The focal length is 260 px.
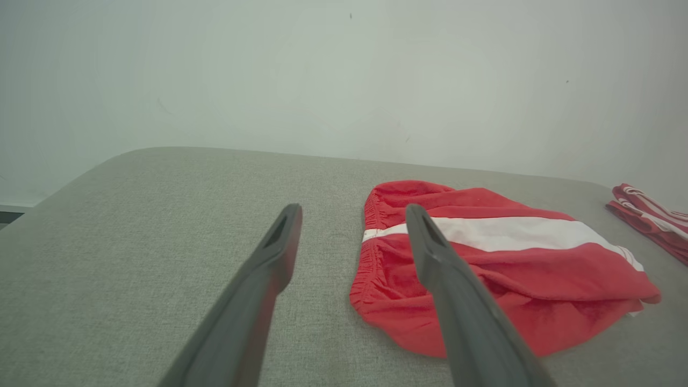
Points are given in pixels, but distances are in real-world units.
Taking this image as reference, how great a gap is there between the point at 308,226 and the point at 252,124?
0.441m

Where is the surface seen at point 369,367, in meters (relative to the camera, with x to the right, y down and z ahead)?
(0.017, 0.116, 0.182)

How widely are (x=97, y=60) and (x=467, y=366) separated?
31.67 inches

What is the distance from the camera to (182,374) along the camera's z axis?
51mm

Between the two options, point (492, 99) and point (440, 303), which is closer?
point (440, 303)

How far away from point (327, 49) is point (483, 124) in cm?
43.8

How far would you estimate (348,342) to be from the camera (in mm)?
194

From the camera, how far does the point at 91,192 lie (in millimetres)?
316

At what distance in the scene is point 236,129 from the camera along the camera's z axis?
0.627 meters

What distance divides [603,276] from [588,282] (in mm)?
16

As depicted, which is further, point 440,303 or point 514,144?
point 514,144

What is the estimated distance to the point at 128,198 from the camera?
11.95 inches

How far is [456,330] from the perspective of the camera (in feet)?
0.218

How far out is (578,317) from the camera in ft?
0.670

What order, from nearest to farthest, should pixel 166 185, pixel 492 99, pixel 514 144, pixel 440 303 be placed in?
pixel 440 303 < pixel 166 185 < pixel 492 99 < pixel 514 144

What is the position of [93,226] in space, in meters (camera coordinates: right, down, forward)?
(-0.264, 0.023, 0.260)

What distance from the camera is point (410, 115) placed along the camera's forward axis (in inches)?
25.47
